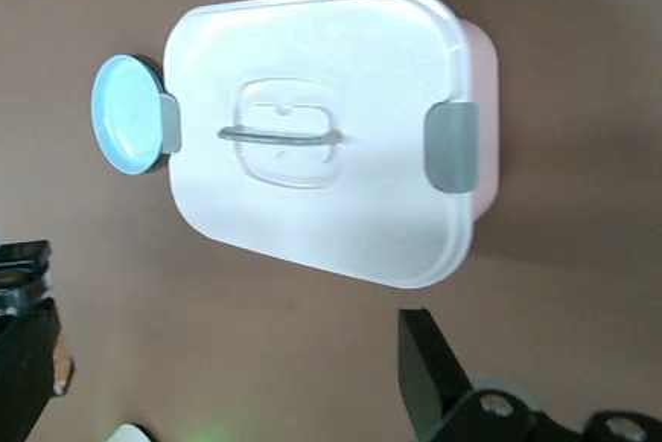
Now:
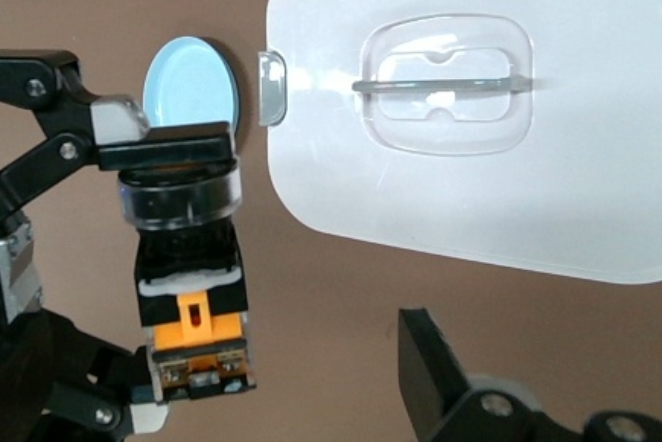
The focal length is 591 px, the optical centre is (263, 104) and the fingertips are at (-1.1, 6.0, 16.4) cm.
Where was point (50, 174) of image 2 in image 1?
out of view
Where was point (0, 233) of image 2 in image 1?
out of view
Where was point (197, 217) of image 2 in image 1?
[18, 305]
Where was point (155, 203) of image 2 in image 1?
out of view
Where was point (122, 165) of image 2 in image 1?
out of view
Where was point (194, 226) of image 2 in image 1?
[18, 310]
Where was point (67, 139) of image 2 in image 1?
out of view
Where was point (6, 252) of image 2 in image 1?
out of view
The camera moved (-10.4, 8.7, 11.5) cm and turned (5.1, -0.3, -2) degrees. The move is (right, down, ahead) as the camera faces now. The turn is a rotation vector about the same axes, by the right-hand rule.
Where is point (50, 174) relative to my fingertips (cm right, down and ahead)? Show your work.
In image 1: out of view, so can't triangulate
Depth ~ 16.4 cm
Right of the camera = (x - centre x) * depth / focal length = (50 - 263) * 16.4 / 591 = -5.9 cm
Down from the camera = (y - centre y) * depth / focal length = (174 - 104) * 16.4 / 591 = 1.9 cm
Offset = (right, down, depth) - fingertips = (-5.9, 1.9, 16.4) - (-1.1, 6.0, 16.4) = (-4.8, -4.1, 0.0) cm
Between the fingers? no
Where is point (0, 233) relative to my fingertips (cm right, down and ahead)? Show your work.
In image 1: out of view, so can't triangulate
Depth ~ 17.2 cm
Right of the camera = (x - centre x) * depth / focal length = (0 - 263) * 17.2 / 591 = -7.7 cm
Down from the camera = (y - centre y) * depth / focal length = (233 - 104) * 17.2 / 591 = 3.8 cm
Offset = (right, down, depth) - fingertips = (-7.7, 3.8, 17.2) - (-1.1, 6.0, 16.4) = (-6.6, -2.2, 0.8) cm
Between the fingers? no
